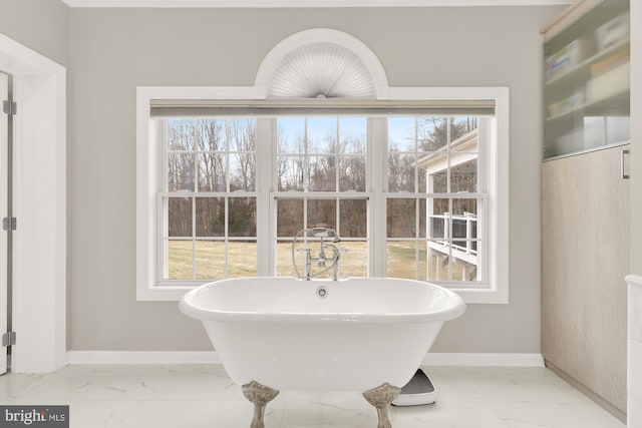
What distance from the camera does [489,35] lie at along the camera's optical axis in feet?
9.75

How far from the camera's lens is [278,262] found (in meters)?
3.18

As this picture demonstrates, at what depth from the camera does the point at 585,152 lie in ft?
8.17

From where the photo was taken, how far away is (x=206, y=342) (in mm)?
3035

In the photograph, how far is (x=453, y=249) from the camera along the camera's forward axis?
10.3 ft

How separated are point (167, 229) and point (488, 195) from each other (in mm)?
2412

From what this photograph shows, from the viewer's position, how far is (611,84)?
2.34 meters

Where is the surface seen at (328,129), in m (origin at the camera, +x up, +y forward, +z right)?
(0.63, 3.14, 0.06)

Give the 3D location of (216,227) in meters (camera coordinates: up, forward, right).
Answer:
(-0.10, 3.15, -0.79)

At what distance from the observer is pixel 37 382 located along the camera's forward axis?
2688 millimetres

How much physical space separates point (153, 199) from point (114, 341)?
3.49 feet

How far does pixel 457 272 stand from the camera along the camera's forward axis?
10.3 feet

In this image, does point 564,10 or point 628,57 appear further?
point 564,10

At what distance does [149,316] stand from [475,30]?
123 inches

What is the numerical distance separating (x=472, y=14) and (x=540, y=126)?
932 millimetres

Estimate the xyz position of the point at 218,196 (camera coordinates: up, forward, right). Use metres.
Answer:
(0.13, 3.13, -0.77)

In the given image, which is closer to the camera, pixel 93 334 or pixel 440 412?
pixel 440 412

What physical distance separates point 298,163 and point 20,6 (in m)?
1.97

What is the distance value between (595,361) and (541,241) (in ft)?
2.84

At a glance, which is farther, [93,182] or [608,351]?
[93,182]

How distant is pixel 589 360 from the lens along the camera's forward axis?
2.47 m
